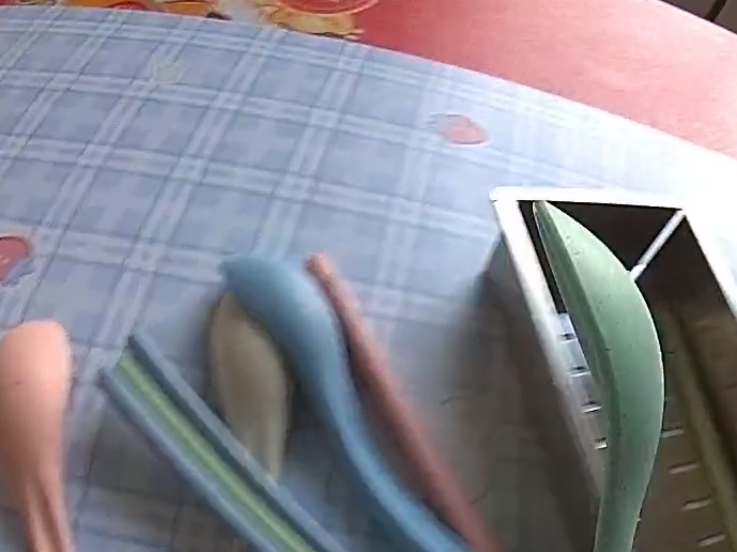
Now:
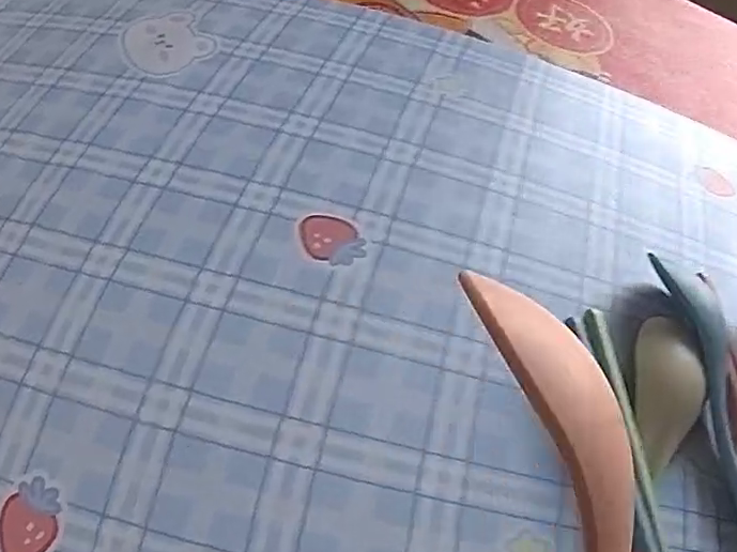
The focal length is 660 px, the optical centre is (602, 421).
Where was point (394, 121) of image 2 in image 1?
[97, 124]
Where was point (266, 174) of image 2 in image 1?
out of view
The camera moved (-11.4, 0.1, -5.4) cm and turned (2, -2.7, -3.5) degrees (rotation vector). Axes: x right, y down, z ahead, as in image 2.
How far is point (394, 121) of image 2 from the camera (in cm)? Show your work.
In image 1: (97, 124)
Lens distortion: too large to triangulate
Depth ~ 28.4 cm
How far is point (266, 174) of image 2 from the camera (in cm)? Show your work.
In image 1: out of view, so can't triangulate
Depth ~ 24.1 cm
